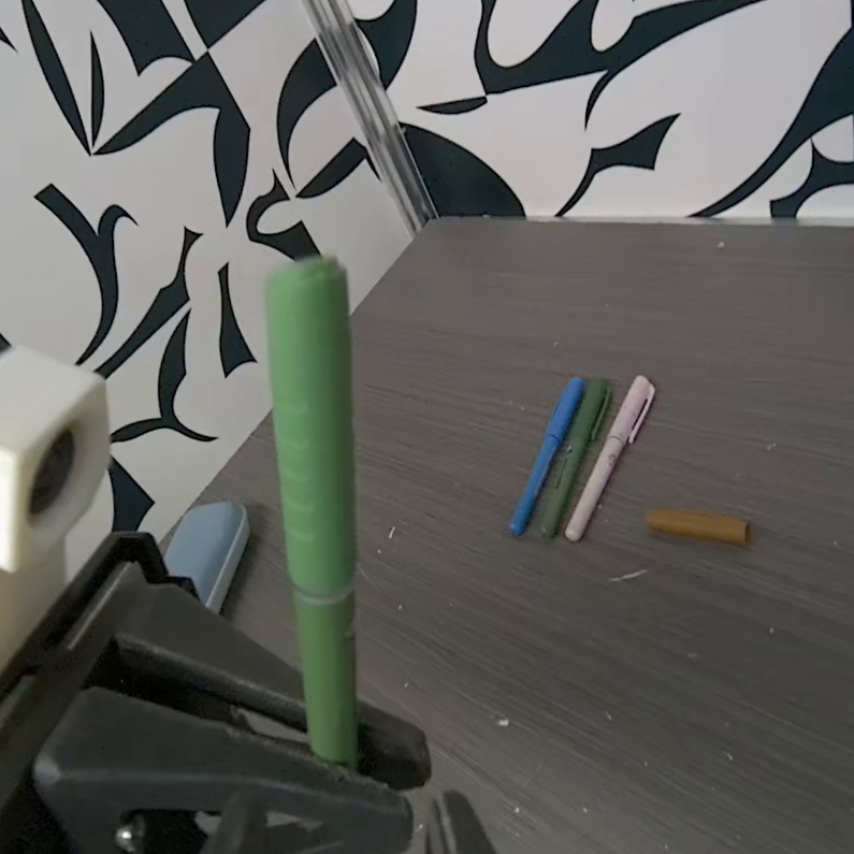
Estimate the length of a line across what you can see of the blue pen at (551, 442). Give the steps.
Actual size ≈ 13.5 cm
Edge pixels: (513, 533), (579, 377)
Size in pixels = √((579 − 513)² + (533 − 377)²) = 169 px
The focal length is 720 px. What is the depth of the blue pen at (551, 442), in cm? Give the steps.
Depth = focal length × actual size / size in pixels = 720 × 13.5 / 169 = 57.5 cm
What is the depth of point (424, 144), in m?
0.863
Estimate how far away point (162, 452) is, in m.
0.783
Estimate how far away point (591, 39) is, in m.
0.641
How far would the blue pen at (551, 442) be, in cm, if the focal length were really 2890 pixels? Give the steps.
Depth = focal length × actual size / size in pixels = 2890 × 13.5 / 169 = 230.9 cm
